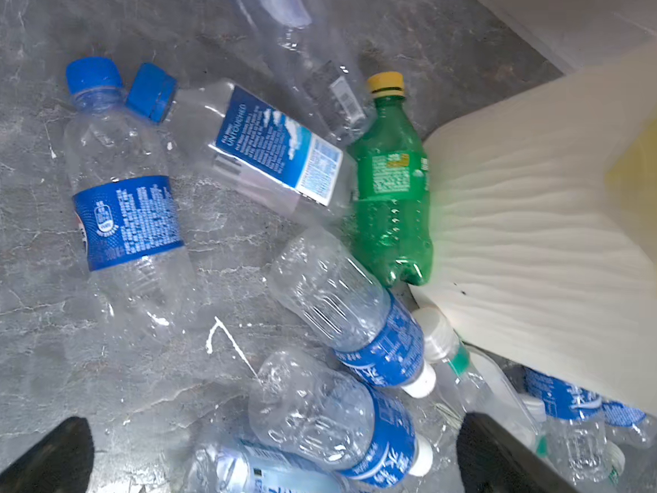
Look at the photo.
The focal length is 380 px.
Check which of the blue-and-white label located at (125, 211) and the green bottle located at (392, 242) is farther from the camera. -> The green bottle is the more distant one.
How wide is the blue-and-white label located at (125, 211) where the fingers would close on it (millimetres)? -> 50mm, roughly.
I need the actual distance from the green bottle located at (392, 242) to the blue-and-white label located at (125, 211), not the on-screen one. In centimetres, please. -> 19.3cm
